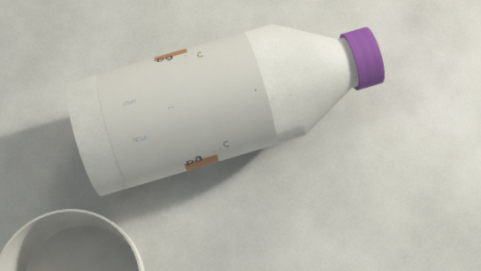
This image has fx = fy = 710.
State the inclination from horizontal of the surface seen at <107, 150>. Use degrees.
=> around 32°
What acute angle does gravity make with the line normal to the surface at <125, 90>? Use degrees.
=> around 18°
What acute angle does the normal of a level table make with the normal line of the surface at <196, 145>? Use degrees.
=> around 53°
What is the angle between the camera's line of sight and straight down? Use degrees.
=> around 13°
